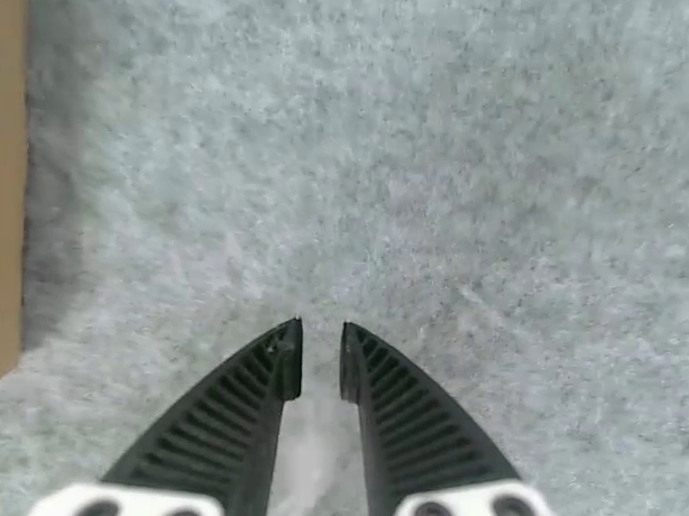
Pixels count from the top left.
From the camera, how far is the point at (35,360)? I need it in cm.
Roughly 21.1 centimeters from the viewpoint.

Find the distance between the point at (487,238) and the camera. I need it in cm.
About 21.5 centimeters from the camera.

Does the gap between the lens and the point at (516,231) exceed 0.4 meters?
No.

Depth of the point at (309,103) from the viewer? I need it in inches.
It's 7.9 inches away.

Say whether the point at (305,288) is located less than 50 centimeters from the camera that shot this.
Yes.

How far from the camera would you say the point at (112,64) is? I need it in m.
0.194 meters.

